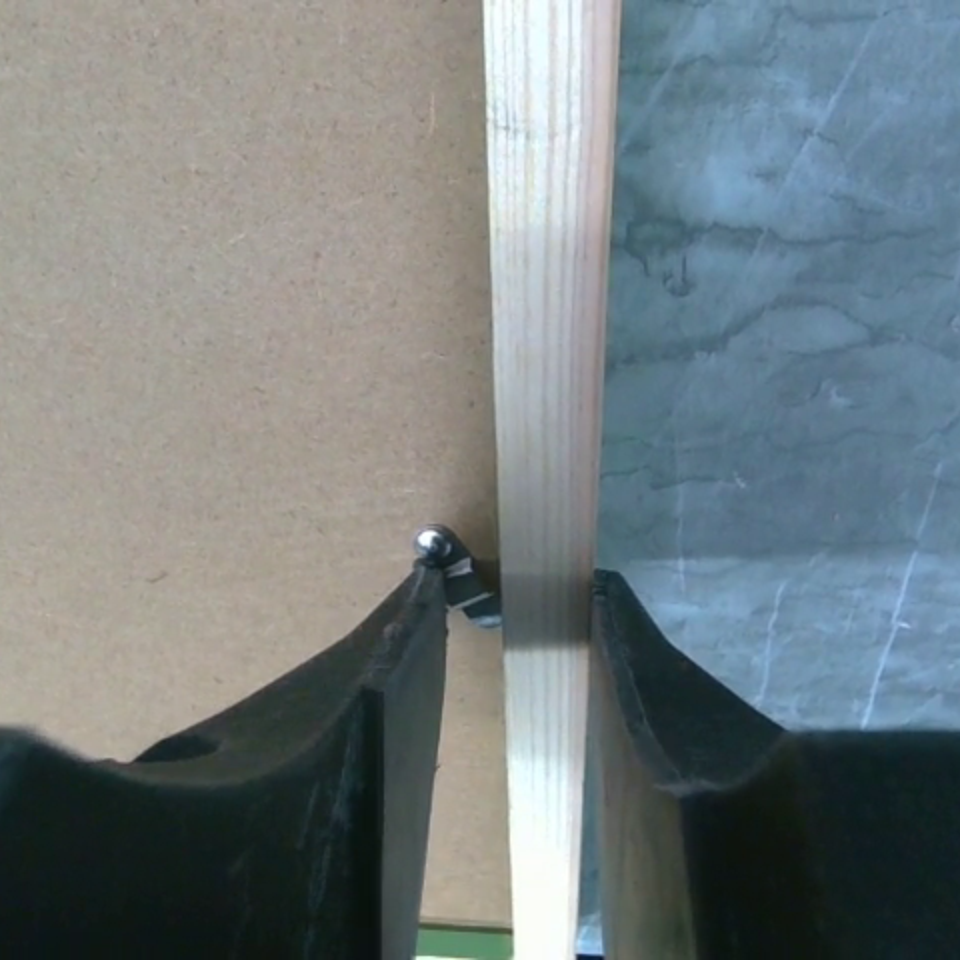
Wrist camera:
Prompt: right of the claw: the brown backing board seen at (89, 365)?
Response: no

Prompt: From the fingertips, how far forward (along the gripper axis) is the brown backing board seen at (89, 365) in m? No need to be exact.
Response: Estimated 0.02 m.

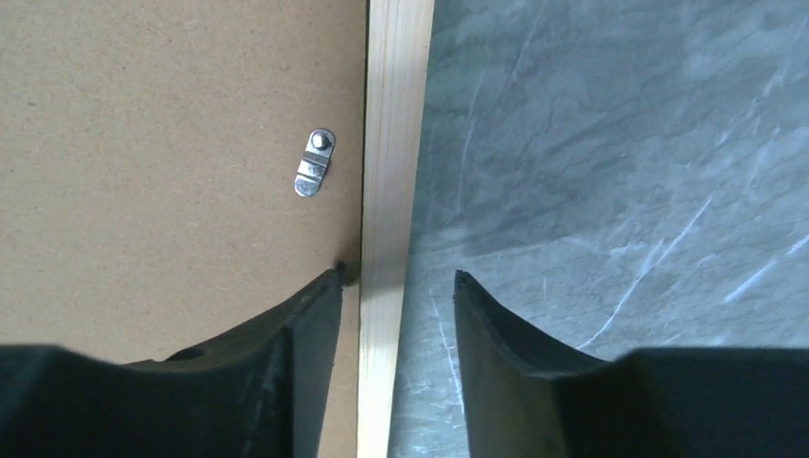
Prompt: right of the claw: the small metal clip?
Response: no

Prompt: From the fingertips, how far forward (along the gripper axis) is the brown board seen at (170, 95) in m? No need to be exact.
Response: Estimated 0.03 m.

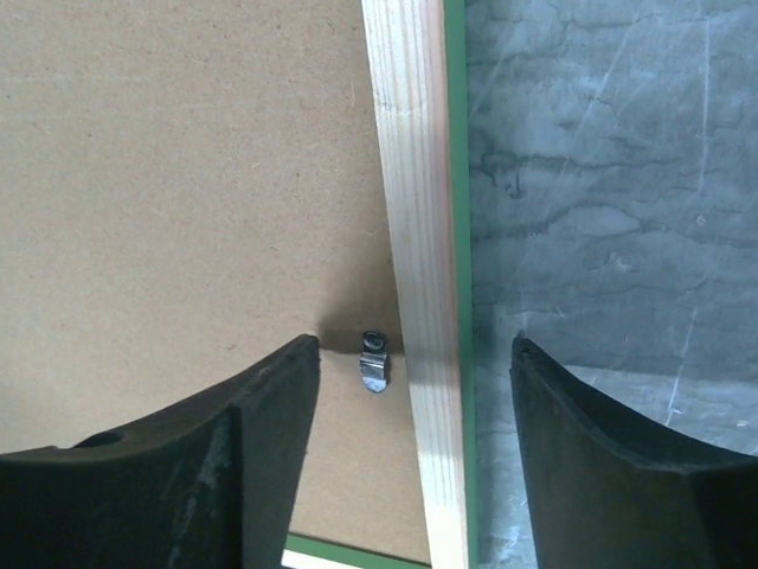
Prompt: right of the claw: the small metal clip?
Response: no

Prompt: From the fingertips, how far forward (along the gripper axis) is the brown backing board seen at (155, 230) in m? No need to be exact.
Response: Estimated 0.03 m.

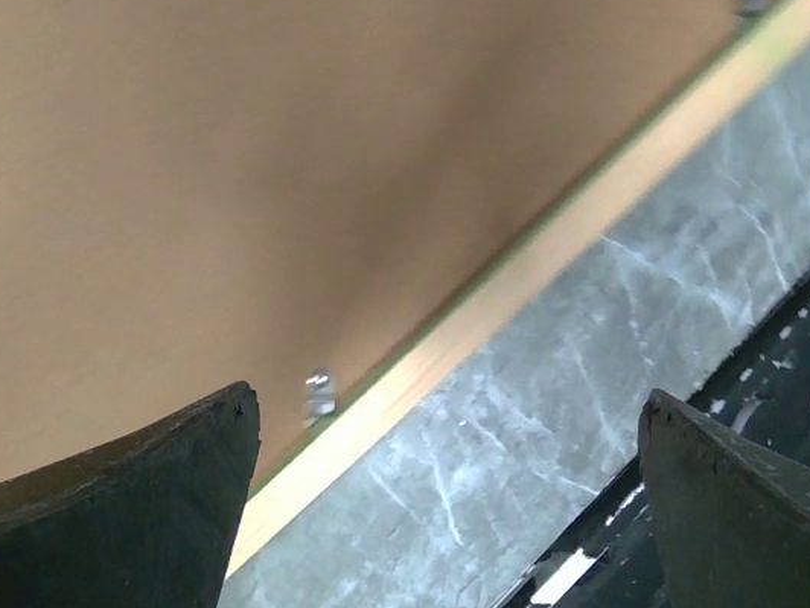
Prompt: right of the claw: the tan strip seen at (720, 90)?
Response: yes

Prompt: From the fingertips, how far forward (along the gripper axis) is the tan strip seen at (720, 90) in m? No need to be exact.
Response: Estimated 0.13 m.

